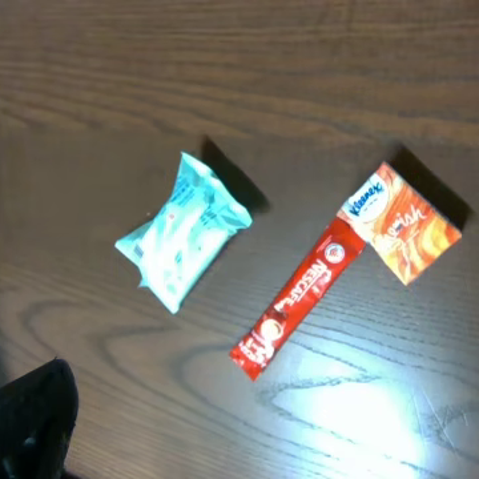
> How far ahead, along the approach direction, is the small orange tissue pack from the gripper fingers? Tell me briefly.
0.204 m ahead.
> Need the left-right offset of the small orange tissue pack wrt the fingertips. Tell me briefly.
0.069 m right or so.
